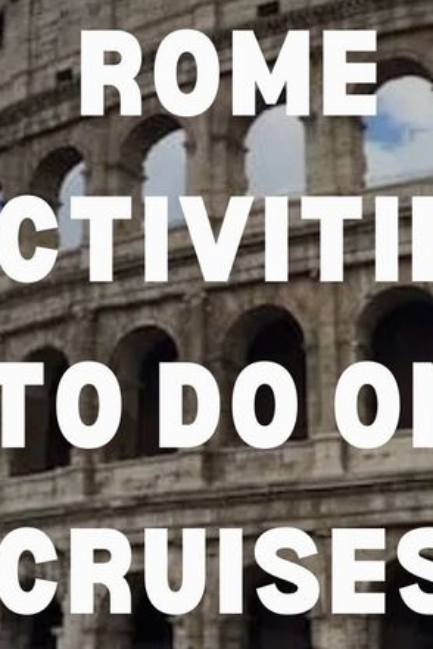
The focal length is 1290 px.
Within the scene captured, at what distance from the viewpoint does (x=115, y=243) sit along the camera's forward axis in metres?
22.8

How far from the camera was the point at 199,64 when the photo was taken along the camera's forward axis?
22199 millimetres

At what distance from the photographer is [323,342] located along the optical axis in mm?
20211

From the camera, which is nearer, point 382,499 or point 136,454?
point 382,499

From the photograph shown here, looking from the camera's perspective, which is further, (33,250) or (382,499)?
(33,250)

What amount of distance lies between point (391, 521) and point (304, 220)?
16.6 ft

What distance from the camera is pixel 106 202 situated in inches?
887

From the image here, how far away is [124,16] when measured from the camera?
2448 cm

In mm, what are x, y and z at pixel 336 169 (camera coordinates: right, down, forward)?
(1974, -2541, 21102)

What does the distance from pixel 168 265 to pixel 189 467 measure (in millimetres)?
3503

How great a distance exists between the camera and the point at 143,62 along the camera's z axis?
23.7 m

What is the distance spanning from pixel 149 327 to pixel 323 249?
367 cm

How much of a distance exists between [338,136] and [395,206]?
293 cm

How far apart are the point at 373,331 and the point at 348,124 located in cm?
352

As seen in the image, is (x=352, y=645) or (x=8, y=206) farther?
(x=8, y=206)

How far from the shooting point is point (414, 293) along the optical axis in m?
20.3

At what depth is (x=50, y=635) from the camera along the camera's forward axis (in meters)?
23.3

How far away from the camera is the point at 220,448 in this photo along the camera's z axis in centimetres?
2064

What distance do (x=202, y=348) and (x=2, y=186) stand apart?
264 inches

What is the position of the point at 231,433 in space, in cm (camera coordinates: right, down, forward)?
(25, 175, 2092)

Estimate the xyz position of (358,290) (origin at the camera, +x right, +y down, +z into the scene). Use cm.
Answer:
(224, -53, 2028)
